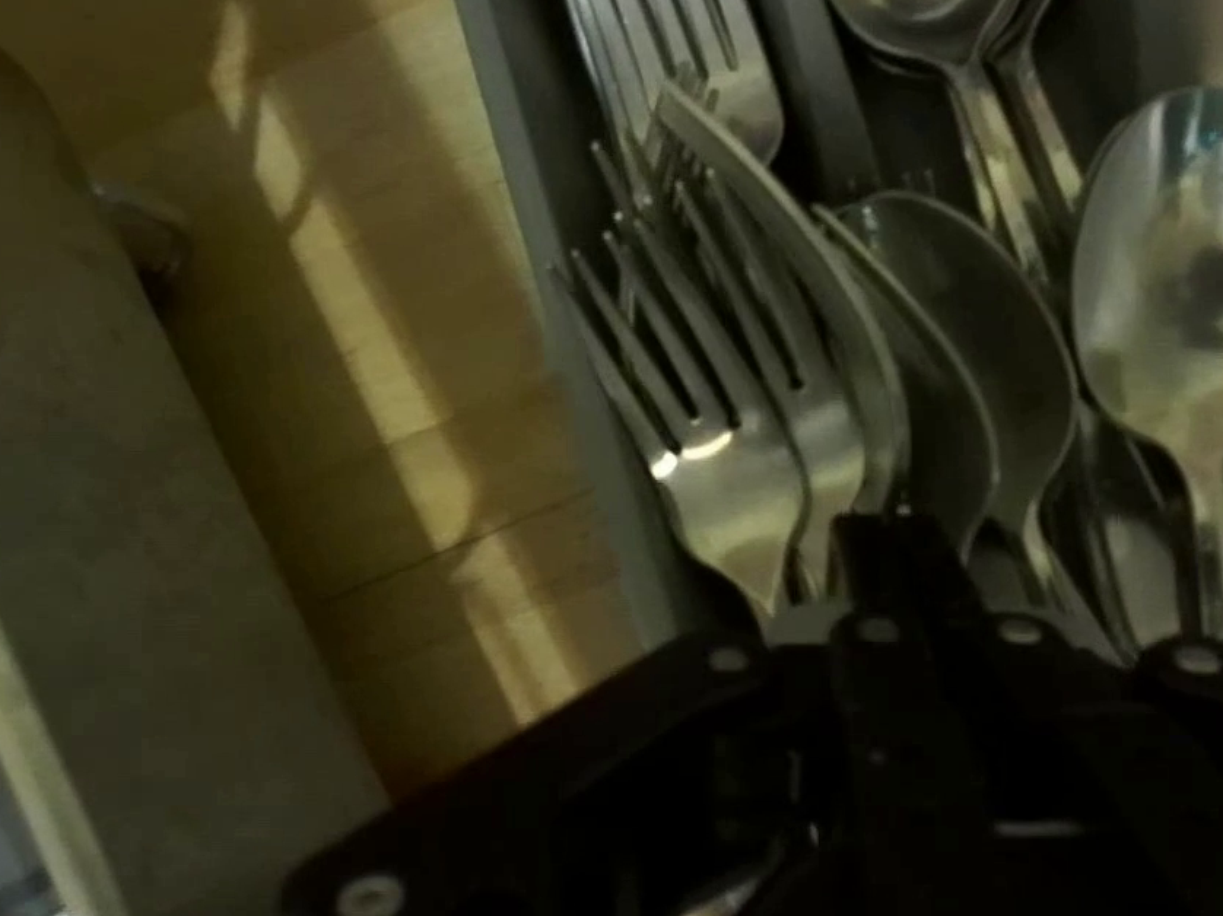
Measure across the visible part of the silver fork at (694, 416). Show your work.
Real span ≈ 2.4 cm
Endpoints: (637, 445), (758, 385)
Span in the image = √((758 − 637)² + (445 − 385)²) = 135 px
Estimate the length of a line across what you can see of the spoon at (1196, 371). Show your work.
Real span ≈ 8.9 cm
Endpoints: (1196, 88), (1196, 587)
Span in the image = 587 − 88 = 499 px
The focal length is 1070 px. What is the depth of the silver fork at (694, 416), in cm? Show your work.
Distance = focal length × real span ÷ span in the image = 1070 × 2.4 ÷ 135 = 19.0 cm
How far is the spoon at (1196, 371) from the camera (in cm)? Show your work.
Distance = focal length × real span ÷ span in the image = 1070 × 8.9 ÷ 499 = 19.1 cm
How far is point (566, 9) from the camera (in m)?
0.23
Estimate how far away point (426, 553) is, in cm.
24.2
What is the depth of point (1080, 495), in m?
0.21
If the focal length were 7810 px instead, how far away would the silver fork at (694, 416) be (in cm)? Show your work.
Distance = focal length × real span ÷ span in the image = 7810 × 2.4 ÷ 135 = 138.8 cm
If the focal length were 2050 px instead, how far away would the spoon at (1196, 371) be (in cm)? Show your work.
Distance = focal length × real span ÷ span in the image = 2050 × 8.9 ÷ 499 = 36.6 cm
